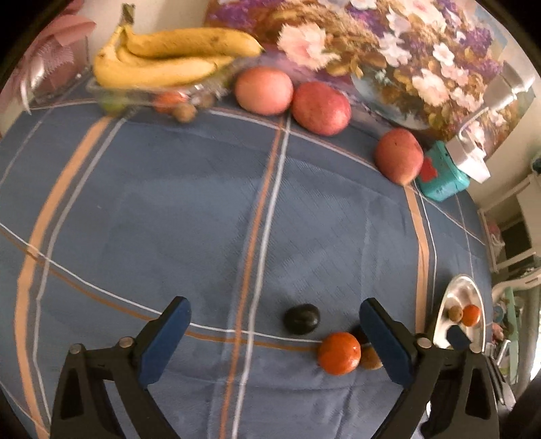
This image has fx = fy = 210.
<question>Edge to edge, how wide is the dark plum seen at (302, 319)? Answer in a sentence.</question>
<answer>It's about 0.027 m across.</answer>
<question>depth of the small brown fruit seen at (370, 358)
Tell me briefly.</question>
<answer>Depth: 0.143 m.</answer>
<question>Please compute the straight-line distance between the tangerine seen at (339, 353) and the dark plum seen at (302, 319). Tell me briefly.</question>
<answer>Somewhere around 0.039 m.</answer>
